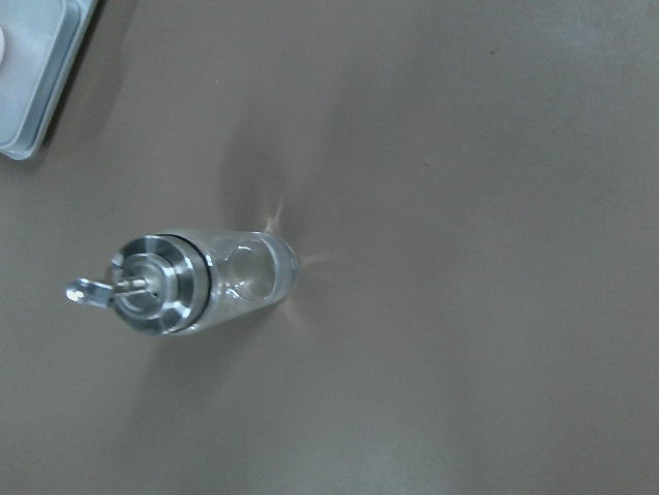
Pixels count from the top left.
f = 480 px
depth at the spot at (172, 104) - 41.5 centimetres.
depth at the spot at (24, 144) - 41.7 centimetres.
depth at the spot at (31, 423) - 45.9 centimetres.
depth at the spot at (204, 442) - 41.9 centimetres.
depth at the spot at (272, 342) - 40.3 centimetres.
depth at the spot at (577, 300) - 35.1 centimetres.
